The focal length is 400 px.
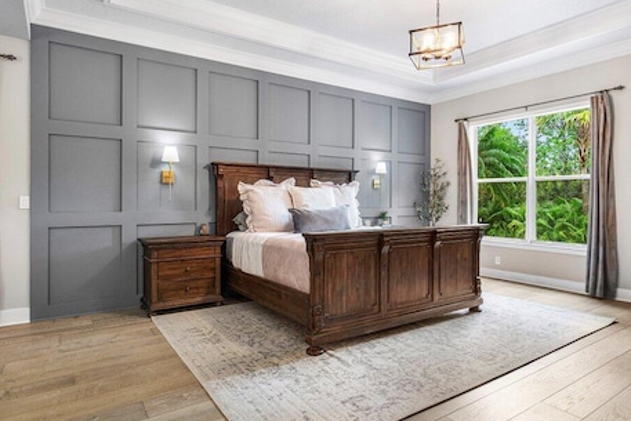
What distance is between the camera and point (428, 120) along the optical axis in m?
6.77

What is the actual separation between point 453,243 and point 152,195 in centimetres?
321

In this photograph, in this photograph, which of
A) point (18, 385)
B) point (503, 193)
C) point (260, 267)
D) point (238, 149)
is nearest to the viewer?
point (18, 385)

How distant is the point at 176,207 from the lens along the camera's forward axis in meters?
4.58

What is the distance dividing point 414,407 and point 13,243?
3.85 m

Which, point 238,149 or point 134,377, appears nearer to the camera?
point 134,377

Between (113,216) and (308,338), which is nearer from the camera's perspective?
(308,338)

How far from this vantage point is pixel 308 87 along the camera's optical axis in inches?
214

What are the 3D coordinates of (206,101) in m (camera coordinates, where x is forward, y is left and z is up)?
(4.70, 1.25, 1.26)

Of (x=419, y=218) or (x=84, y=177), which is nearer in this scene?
(x=84, y=177)

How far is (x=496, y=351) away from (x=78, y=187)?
410cm

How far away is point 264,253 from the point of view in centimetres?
371

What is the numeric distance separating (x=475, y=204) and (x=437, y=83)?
6.47 feet

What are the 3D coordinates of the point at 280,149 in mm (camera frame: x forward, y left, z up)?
(5236, 436, 791)

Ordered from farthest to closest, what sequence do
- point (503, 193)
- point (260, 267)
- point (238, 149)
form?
1. point (503, 193)
2. point (238, 149)
3. point (260, 267)

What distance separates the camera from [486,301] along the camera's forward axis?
4.40 meters

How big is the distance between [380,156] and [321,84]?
4.71 feet

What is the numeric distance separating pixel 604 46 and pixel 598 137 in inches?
40.7

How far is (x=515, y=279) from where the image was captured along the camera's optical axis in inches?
218

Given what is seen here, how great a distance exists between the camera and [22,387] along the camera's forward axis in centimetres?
249

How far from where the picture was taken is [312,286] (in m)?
2.93

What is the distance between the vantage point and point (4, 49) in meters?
3.83

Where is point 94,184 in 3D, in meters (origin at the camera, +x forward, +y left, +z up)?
(4.16, 2.22, 0.26)
